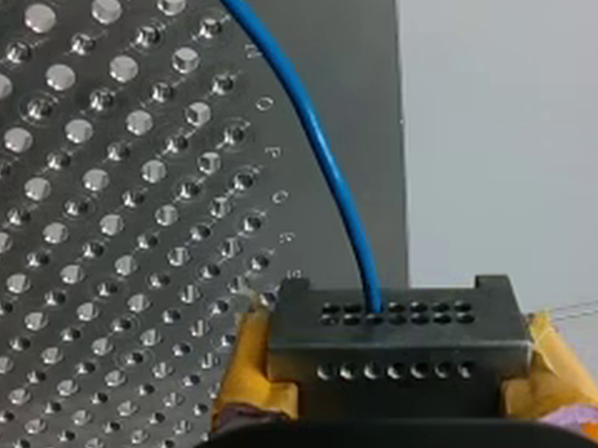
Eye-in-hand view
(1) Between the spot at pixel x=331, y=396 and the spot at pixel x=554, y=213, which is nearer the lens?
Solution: The spot at pixel x=331, y=396
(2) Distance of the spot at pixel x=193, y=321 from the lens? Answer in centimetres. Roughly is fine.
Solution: 32cm
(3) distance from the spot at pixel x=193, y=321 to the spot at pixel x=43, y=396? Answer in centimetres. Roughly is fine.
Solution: 7cm
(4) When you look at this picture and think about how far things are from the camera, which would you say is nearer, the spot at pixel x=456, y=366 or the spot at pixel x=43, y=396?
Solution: The spot at pixel x=456, y=366
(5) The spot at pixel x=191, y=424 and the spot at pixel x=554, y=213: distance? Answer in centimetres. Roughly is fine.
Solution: 93cm
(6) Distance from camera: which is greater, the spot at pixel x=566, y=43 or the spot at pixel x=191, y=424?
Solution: The spot at pixel x=566, y=43
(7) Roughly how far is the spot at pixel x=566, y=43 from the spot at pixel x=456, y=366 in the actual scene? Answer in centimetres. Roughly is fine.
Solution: 95cm
